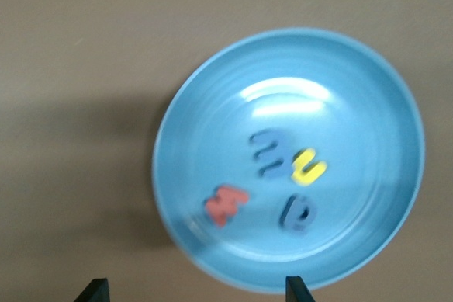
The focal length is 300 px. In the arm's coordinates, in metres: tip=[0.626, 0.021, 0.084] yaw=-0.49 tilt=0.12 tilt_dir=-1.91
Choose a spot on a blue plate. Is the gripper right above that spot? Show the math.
Blue plate: at (289, 147)
Going straight down, the gripper lands at: (201, 223)
Gap right in the image: about 0.070 m
Gap up in the image: about 0.059 m
Image right, in the arm's axes = (cos(yaw), sin(yaw)) = (cos(-0.49), sin(-0.49)) = (0.882, -0.471)
Image up, in the arm's axes = (-sin(yaw), cos(yaw)) = (0.471, 0.882)
Move = gap right * image right + gap up * image up = 0.070 * (0.882, -0.471) + 0.059 * (0.471, 0.882) = (0.090, 0.019) m
Target = tip + move = (0.626, 0.021) + (0.090, 0.019) = (0.716, 0.040) m
Length of the move = sqrt(0.090^2 + 0.019^2) = 0.092 m
Lined up (within 0.02 m)? 0.092 >= 0.02, so no
